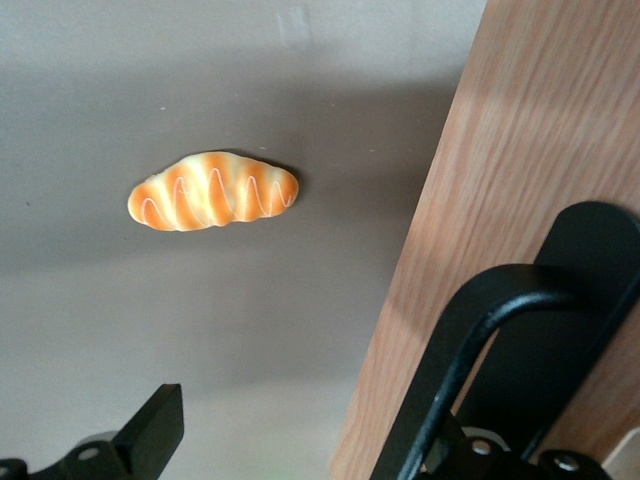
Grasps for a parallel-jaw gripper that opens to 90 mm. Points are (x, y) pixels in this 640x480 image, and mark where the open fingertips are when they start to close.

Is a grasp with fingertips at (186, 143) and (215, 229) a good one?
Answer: Yes

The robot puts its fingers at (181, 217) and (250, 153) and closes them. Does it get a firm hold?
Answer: No

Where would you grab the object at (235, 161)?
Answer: [[205, 137], [223, 229]]

